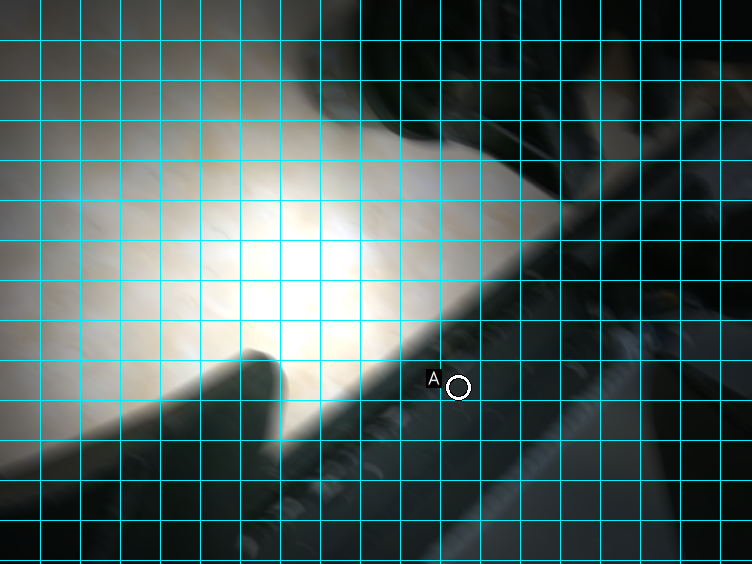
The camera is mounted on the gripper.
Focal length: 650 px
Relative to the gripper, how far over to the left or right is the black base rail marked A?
Close to 1 millimetre to the left.
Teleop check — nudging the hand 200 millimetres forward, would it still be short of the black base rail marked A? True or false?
False.
